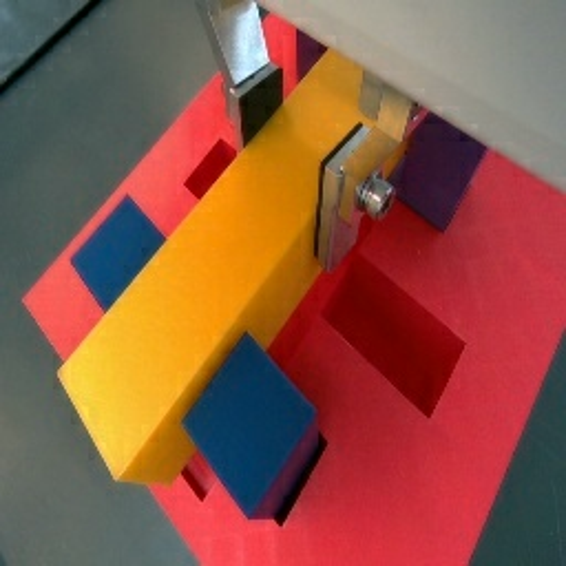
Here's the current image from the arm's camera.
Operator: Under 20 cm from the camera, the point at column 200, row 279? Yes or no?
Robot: yes
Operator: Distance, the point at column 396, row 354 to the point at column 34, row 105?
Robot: ~36.1 cm
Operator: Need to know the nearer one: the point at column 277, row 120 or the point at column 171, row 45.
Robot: the point at column 277, row 120
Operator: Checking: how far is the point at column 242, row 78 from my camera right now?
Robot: ~13.6 cm
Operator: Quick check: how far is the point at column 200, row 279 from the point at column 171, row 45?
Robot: ~28.1 cm
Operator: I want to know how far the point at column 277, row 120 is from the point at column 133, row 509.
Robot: ~18.4 cm
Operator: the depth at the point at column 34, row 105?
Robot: ~32.4 cm
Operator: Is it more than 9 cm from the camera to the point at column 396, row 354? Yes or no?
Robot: yes
